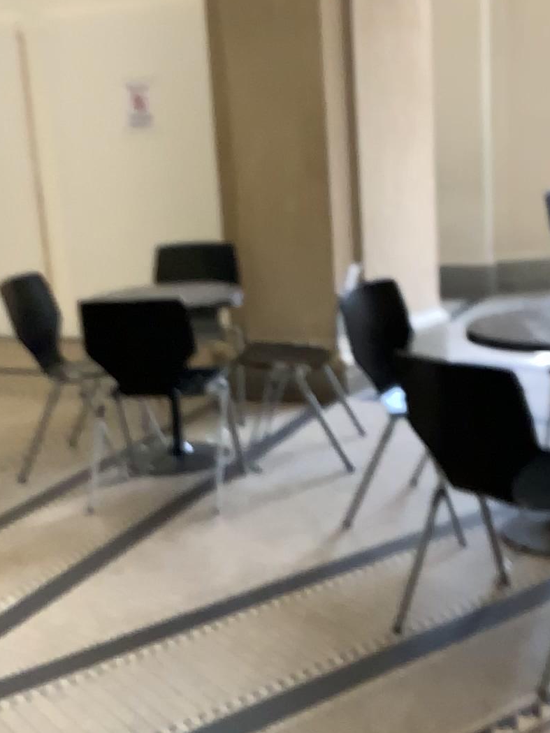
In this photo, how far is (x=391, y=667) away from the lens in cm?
293

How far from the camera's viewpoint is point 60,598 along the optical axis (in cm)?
353

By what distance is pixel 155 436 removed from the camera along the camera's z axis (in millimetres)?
4902

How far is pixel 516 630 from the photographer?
310 centimetres

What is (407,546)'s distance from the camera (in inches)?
147

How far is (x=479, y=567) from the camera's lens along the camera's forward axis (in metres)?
3.51

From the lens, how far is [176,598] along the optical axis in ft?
11.4

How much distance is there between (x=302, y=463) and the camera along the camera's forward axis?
4648 mm

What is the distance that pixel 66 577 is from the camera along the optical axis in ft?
12.1
